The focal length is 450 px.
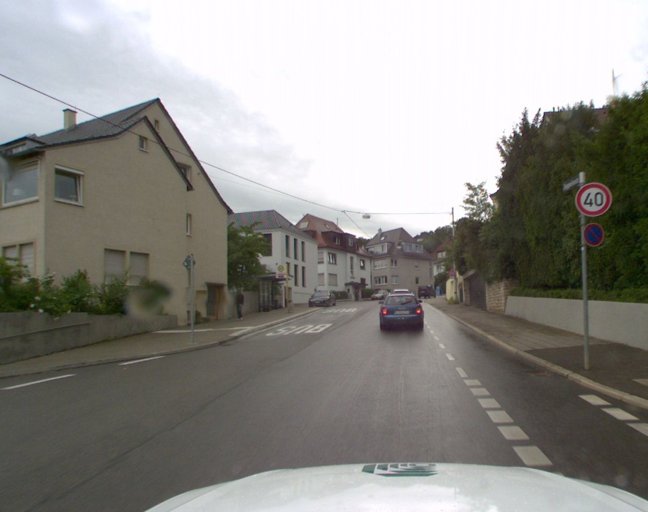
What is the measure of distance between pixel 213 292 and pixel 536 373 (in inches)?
945

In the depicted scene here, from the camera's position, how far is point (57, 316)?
15900 millimetres

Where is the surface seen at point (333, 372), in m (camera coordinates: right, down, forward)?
(0.22, 2.21, 8.58)

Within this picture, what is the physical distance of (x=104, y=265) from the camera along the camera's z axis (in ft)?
68.6

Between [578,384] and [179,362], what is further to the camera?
[179,362]

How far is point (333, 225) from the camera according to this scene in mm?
75689

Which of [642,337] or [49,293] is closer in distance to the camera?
[642,337]

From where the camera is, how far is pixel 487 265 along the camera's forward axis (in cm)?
2404

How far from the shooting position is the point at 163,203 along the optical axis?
23455 millimetres

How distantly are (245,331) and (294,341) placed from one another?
14.8 feet

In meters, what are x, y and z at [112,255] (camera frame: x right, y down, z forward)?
(-8.91, 0.06, 21.29)

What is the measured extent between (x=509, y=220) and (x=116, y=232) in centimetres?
1718

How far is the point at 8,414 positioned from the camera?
6971mm

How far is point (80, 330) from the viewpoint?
16.7 metres

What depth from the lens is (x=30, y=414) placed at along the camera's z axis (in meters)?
6.79

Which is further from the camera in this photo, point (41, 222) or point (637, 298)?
point (41, 222)

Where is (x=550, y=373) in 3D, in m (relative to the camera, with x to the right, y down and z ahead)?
(4.13, 2.11, 7.58)

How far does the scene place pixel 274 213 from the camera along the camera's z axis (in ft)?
174

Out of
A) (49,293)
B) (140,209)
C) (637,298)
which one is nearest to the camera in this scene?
(637,298)

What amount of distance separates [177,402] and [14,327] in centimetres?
1099

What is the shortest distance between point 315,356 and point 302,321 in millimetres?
13450

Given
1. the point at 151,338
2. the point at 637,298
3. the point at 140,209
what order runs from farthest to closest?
the point at 140,209, the point at 151,338, the point at 637,298

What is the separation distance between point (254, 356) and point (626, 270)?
31.6 feet
